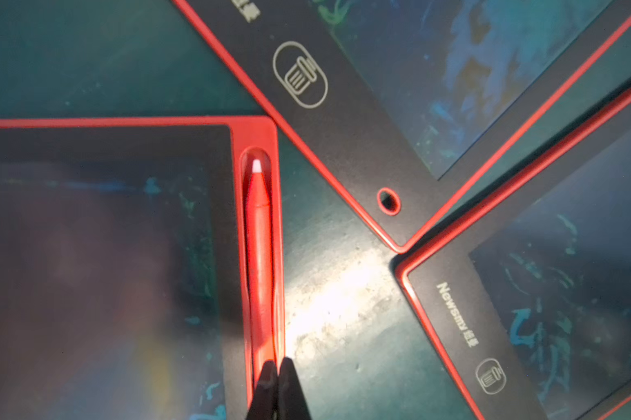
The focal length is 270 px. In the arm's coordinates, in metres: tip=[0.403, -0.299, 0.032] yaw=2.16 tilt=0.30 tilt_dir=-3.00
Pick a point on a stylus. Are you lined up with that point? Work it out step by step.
Stylus: pixel (258, 248)
Where the gripper would land: (273, 339)
Offset right in the image ≈ -0.005 m
Offset up in the image ≈ 0.036 m
Image right, in the arm's axes = (cos(yaw), sin(yaw)) = (cos(2.16), sin(2.16)) = (-0.556, 0.831)
Image up, in the arm's axes = (-sin(yaw), cos(yaw)) = (-0.831, -0.556)
Move = offset right · image right + offset up · image up = -0.005 · (-0.556, 0.831) + 0.036 · (-0.831, -0.556) = (-0.027, -0.024) m
Target = tip + move = (0.403, -0.299) + (-0.027, -0.024) = (0.376, -0.323) m
Distance to move = √((-0.027)² + (-0.024)²) = 0.036 m
Lined up (within 0.02 m)? 0.036 ≥ 0.02, so no
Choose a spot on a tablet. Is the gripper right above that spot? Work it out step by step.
Tablet: pixel (60, 260)
Where the gripper would land: (273, 339)
Offset right in the image ≈ -0.071 m
Offset up in the image ≈ 0.034 m
Image right, in the arm's axes = (cos(yaw), sin(yaw)) = (cos(2.16), sin(2.16)) = (-0.556, 0.831)
Image up, in the arm's axes = (-sin(yaw), cos(yaw)) = (-0.831, -0.556)
Move = offset right · image right + offset up · image up = -0.071 · (-0.556, 0.831) + 0.034 · (-0.831, -0.556) = (0.011, -0.078) m
Target = tip + move = (0.403, -0.299) + (0.011, -0.078) = (0.414, -0.377) m
Distance to move = √(0.011² + (-0.078)²) = 0.079 m
Lined up (within 0.02 m)? 0.079 ≥ 0.02, so no
